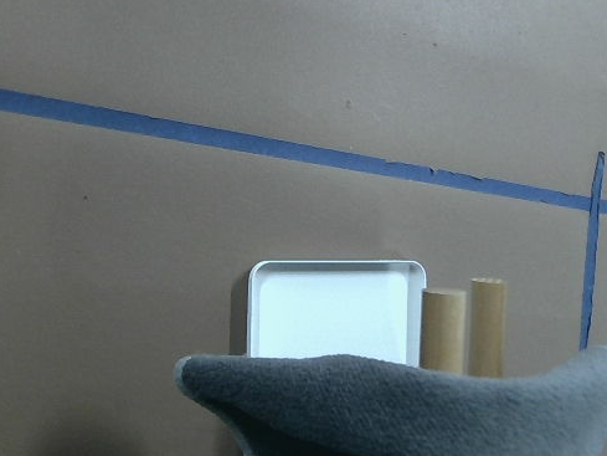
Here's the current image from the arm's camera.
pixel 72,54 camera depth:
28.3 centimetres
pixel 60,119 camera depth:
28.1 centimetres
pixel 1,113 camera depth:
27.3 centimetres
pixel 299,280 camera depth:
32.1 centimetres
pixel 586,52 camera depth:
39.3 centimetres
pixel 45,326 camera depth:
27.9 centimetres
